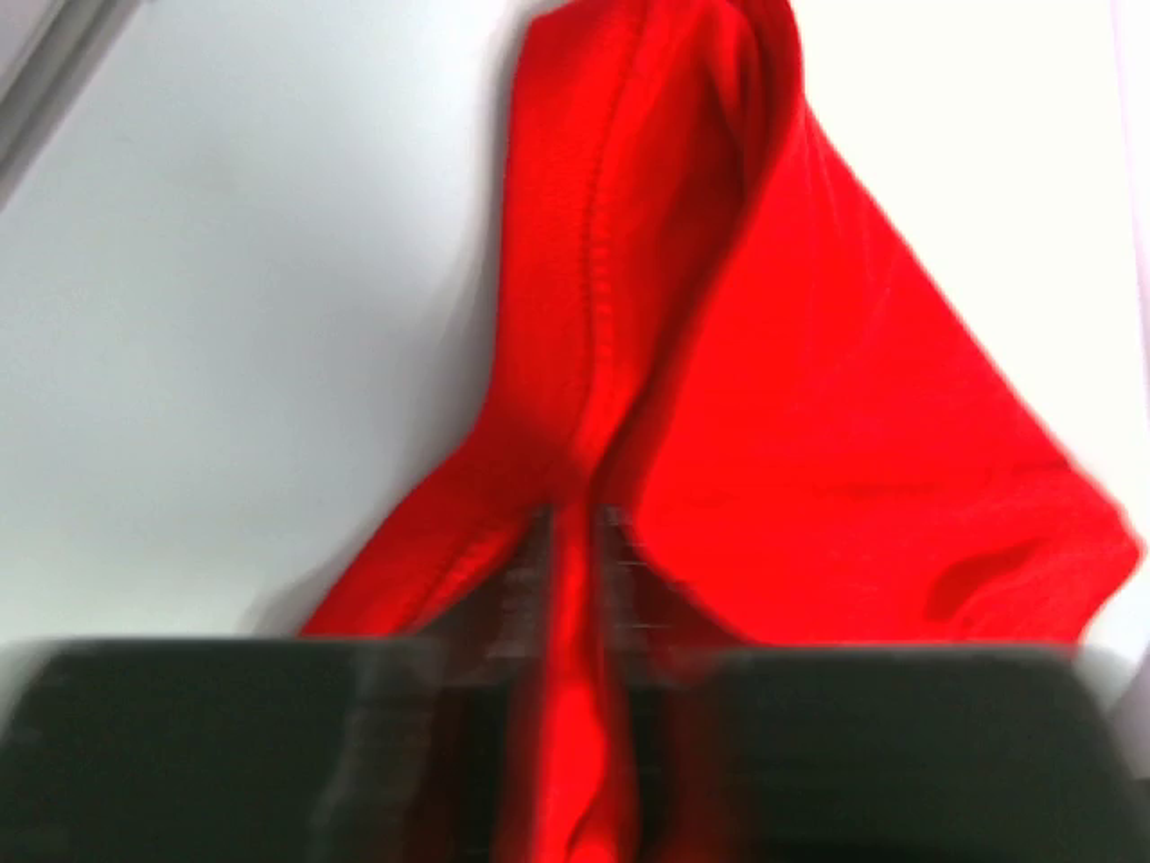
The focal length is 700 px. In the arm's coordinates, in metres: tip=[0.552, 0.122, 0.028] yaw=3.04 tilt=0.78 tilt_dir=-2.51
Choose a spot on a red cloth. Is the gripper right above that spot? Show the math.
Red cloth: pixel (732, 364)
Going straight down, the gripper lands at: (560, 505)
Gap right in the image ≈ 0.053 m
Gap up in the image ≈ 0.022 m
Image right, in the arm's axes = (cos(yaw), sin(yaw)) = (cos(3.04), sin(3.04)) = (-0.995, 0.101)
Image up, in the arm's axes = (-sin(yaw), cos(yaw)) = (-0.101, -0.995)
Move = gap right × image right + gap up × image up = 0.053 × (-0.995, 0.101) + 0.022 × (-0.101, -0.995) = (-0.055, -0.017) m
Target = tip + move = (0.552, 0.122) + (-0.055, -0.017) = (0.497, 0.105) m
Distance to move = √((-0.055)² + (-0.017)²) = 0.058 m
Lined up (within 0.02 m)? 0.058 ≥ 0.02, so no
